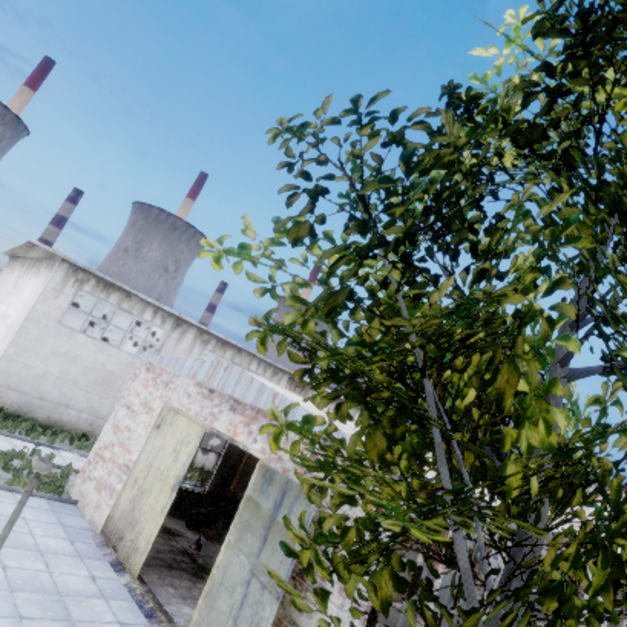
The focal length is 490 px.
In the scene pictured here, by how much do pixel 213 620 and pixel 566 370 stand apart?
29.4 ft

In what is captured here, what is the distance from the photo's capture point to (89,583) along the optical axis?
40.0 feet

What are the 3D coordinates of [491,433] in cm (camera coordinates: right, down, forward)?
(209, 138, 573)

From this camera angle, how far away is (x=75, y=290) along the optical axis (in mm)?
26330

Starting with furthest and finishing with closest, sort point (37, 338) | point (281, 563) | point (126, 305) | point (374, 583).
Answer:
point (126, 305) > point (37, 338) > point (281, 563) > point (374, 583)

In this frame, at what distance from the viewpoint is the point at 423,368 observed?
275cm

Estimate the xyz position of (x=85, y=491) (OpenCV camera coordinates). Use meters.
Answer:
(-7.40, 5.73, 17.10)

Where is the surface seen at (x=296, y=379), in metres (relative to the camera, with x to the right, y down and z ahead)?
(-0.09, 0.40, 3.09)

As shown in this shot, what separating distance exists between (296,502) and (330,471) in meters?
7.53

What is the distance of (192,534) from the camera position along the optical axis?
18677 millimetres

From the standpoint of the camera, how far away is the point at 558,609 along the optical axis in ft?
8.85

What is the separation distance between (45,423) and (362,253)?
92.5 feet

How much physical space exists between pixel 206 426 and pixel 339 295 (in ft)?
40.1

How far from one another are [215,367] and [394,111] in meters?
12.1

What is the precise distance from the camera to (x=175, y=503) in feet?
65.8

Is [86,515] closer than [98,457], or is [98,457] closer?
[86,515]

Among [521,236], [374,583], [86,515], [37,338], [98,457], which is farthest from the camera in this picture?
[37,338]

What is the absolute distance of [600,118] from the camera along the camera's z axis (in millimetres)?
4358

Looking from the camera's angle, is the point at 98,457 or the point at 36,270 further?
the point at 36,270

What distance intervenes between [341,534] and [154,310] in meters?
27.3

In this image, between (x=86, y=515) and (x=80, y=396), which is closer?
(x=86, y=515)

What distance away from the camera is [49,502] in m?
16.3

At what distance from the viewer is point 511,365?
248 centimetres
